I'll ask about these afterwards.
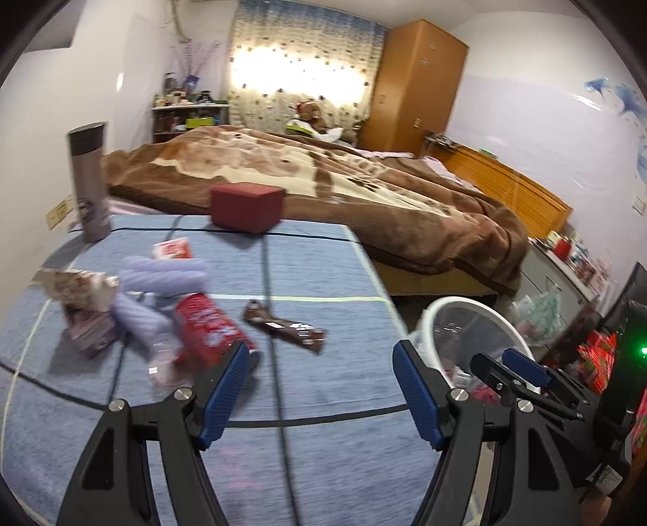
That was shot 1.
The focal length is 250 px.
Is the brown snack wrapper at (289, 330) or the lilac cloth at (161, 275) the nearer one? The lilac cloth.
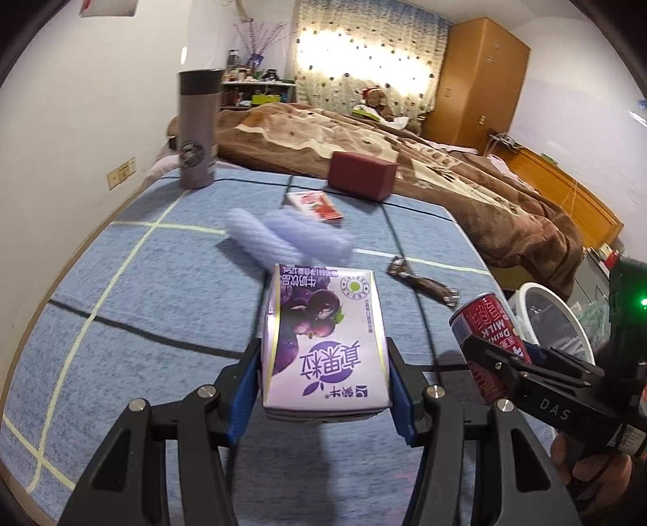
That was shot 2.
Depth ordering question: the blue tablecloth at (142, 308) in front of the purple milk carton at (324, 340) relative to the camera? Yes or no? No.
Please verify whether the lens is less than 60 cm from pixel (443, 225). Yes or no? Yes.
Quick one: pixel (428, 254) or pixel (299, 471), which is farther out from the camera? Pixel (428, 254).
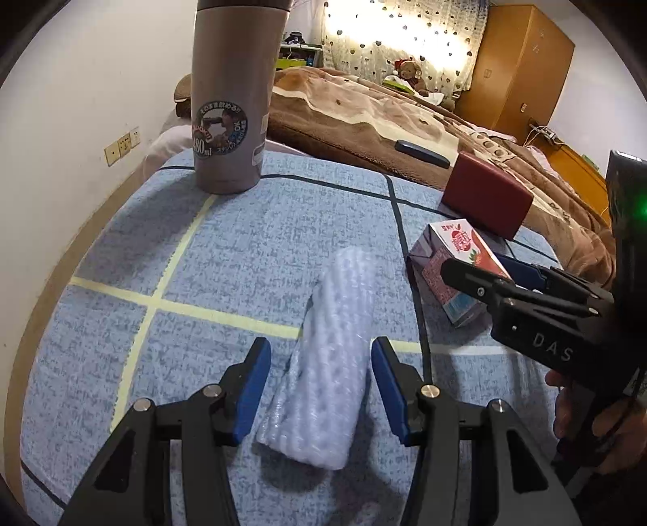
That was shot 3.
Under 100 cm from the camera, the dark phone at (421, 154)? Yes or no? Yes.
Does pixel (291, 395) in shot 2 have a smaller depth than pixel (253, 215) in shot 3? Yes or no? Yes.
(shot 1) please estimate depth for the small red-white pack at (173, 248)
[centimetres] About 27.7 cm.
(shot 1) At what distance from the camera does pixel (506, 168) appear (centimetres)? About 117.5 cm.
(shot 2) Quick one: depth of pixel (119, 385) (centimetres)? About 12.9 cm.
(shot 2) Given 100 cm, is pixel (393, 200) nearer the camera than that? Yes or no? Yes.
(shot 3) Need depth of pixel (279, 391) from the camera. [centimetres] About 10.4 cm.
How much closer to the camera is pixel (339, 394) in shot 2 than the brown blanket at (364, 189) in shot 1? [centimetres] 79.2 cm.
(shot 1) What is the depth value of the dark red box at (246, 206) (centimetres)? About 35.8 cm.
